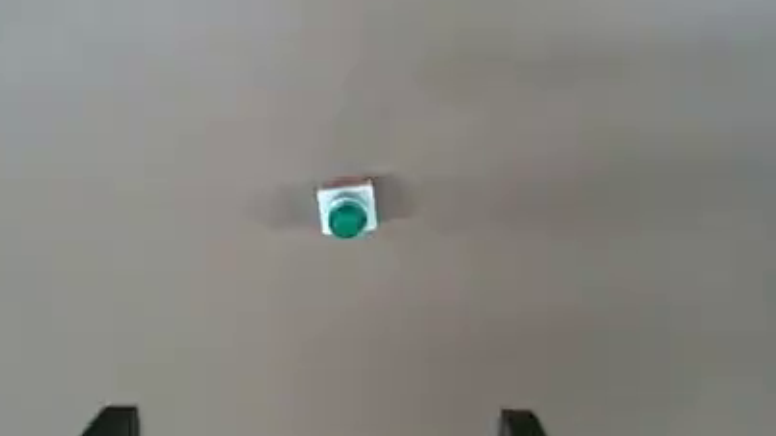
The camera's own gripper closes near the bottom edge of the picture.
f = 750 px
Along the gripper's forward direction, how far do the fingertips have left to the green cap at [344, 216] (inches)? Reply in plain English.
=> The approach-axis offset between the TCP and the green cap at [344, 216] is 12.6 inches.
